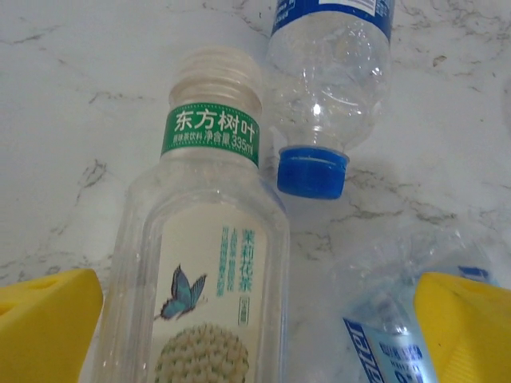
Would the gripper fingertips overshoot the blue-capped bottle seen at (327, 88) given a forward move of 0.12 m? Yes
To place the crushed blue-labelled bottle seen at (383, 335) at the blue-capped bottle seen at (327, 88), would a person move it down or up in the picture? Up
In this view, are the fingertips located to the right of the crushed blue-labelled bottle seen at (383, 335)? No
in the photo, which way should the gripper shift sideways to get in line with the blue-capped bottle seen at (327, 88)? Right
